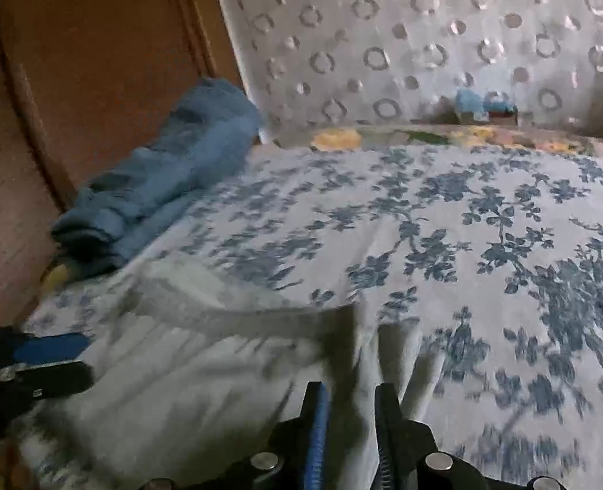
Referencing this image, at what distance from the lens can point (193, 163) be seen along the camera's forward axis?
39.1cm

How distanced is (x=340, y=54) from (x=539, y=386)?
2072 millimetres

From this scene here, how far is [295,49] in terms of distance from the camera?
6.275ft

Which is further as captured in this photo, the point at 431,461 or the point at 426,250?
the point at 426,250

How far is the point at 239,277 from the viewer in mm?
277

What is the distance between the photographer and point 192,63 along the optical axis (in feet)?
3.806

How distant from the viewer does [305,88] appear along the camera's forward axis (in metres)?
2.040

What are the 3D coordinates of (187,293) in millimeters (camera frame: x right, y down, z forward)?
(-81, 32, 240)

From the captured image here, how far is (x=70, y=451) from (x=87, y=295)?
0.196 m

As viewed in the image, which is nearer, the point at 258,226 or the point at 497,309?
the point at 497,309

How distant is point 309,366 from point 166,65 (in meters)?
1.237

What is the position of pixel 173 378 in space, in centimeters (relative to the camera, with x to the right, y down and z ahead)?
(-7.0, 6.8, 17.1)

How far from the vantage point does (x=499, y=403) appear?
13.4 centimetres

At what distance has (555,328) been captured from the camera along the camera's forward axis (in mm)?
157

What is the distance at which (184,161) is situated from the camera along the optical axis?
387 millimetres

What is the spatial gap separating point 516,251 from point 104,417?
0.287m

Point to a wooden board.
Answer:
(39, 88)

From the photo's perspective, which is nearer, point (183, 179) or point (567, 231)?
point (567, 231)
